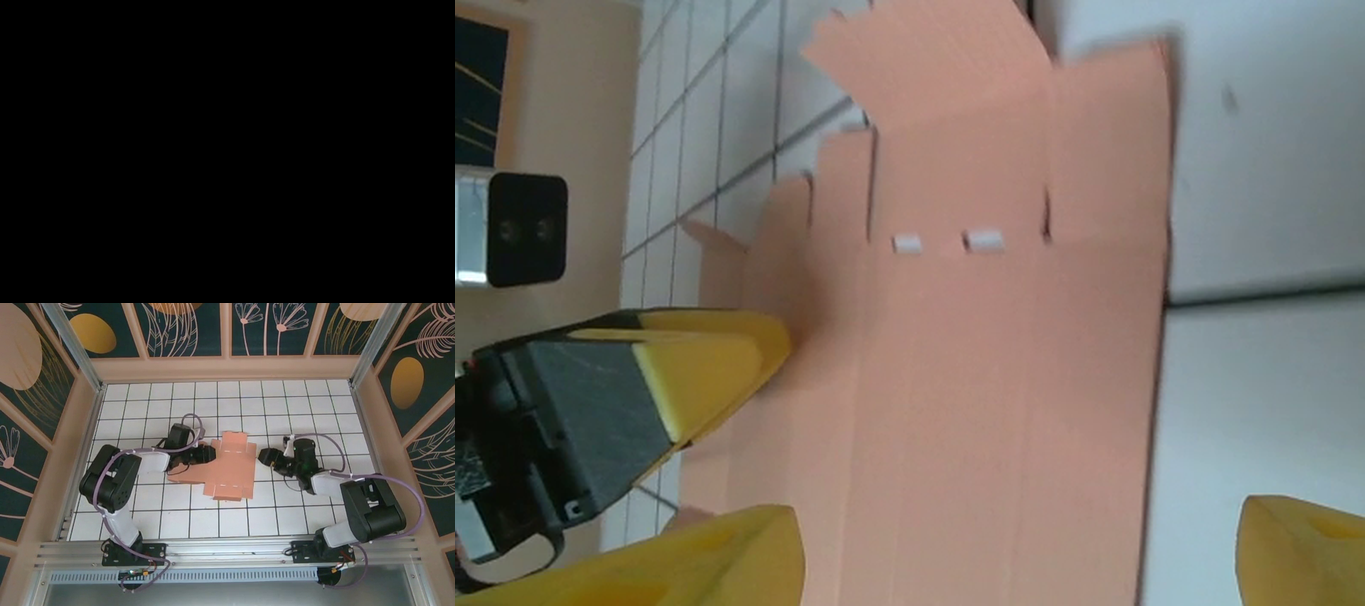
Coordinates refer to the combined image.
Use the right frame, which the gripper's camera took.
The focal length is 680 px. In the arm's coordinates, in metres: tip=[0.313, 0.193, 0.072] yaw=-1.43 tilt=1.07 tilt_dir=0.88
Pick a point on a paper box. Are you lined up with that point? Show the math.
Paper box: pixel (1003, 385)
Going straight down, the gripper lands at: (1254, 510)
Offset right in the picture ≈ -0.074 m
Offset up in the picture ≈ 0.030 m
Picture right, in the arm's axes = (cos(yaw), sin(yaw)) = (cos(-1.43), sin(-1.43)) = (0.140, -0.990)
Picture up, in the arm's axes = (-sin(yaw), cos(yaw)) = (0.990, 0.140)
Move = offset right · picture right + offset up · picture up = -0.074 · (0.140, -0.990) + 0.030 · (0.990, 0.140) = (0.019, 0.077) m
Goal = tip + move = (0.313, 0.193) + (0.019, 0.077) = (0.332, 0.270) m
Length of the move = √(0.019² + 0.077²) = 0.079 m
Lined up (within 0.02 m)? 0.079 ≥ 0.02, so no
